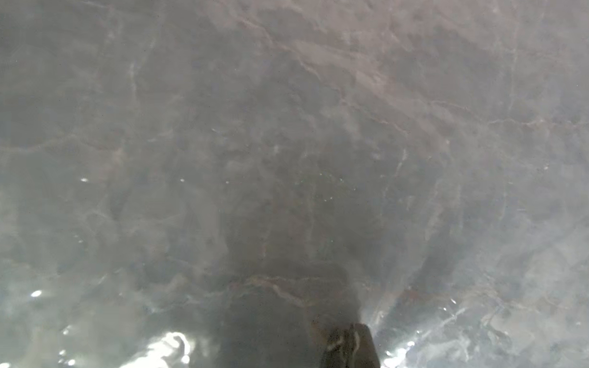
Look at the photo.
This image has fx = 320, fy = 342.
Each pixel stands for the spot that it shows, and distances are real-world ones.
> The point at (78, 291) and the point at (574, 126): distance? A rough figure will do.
The distance is about 15 cm.
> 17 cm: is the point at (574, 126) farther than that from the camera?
No
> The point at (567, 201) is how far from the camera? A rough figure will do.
Its depth is about 10 cm.
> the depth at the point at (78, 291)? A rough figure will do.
Close to 9 cm.
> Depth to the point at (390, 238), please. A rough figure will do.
The depth is 10 cm.
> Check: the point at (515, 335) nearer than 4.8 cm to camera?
No
